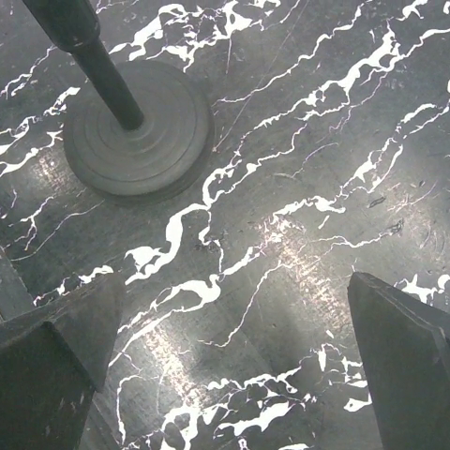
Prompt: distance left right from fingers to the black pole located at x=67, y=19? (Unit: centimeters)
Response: 7.2 left

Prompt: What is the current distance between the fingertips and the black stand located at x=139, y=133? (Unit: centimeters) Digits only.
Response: 16.5

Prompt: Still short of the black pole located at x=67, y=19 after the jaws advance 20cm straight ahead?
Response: No

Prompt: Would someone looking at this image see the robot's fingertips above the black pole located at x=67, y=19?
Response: No

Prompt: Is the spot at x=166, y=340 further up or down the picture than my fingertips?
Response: Down

